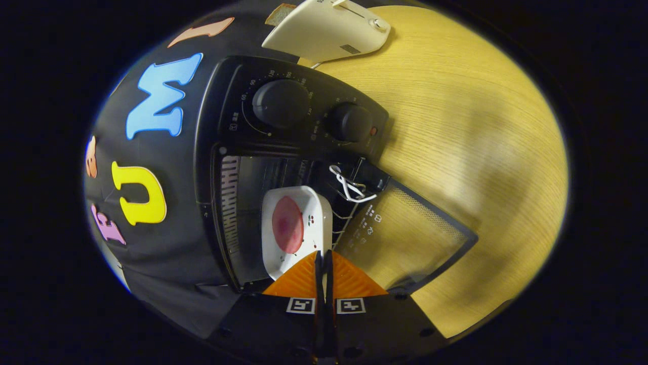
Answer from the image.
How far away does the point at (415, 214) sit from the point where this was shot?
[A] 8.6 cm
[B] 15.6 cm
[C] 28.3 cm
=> B
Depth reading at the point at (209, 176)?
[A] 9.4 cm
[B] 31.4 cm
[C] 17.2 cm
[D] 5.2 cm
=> A
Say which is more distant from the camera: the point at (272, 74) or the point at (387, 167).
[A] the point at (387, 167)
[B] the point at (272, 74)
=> A
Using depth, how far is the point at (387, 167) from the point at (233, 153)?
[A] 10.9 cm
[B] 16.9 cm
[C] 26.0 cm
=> B
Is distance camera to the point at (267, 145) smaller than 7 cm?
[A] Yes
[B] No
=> B
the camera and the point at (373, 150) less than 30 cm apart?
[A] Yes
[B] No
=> A
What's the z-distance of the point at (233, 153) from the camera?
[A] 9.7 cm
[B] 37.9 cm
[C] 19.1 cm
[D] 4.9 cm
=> A
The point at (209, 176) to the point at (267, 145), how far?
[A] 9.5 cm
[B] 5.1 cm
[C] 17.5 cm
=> B
